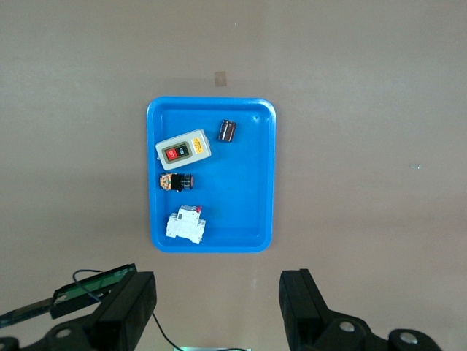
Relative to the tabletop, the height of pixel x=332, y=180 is 0 millimetres.
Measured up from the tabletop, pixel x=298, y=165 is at 0 millimetres.
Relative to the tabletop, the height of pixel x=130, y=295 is 476 millimetres.
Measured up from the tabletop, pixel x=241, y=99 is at 27 millimetres.
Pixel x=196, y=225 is 36 millimetres above the tabletop.
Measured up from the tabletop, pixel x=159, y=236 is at 30 millimetres.
